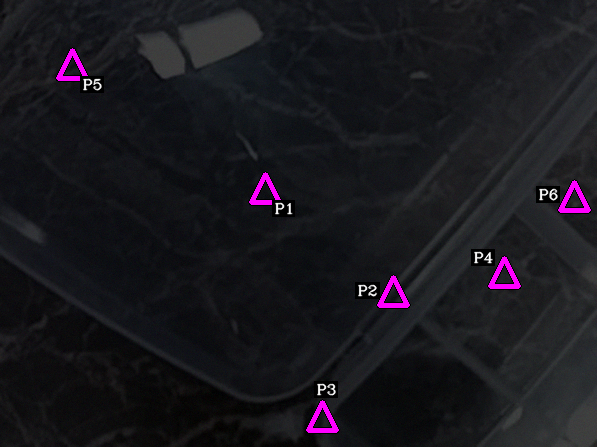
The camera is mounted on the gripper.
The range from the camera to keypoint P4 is 108 mm.
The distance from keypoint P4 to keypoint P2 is 20 mm.
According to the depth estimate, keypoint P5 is 110 mm from the camera.
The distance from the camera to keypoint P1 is 110 mm.
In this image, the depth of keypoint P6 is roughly 108 mm.
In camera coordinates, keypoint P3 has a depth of 110 mm.
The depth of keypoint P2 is 109 mm.
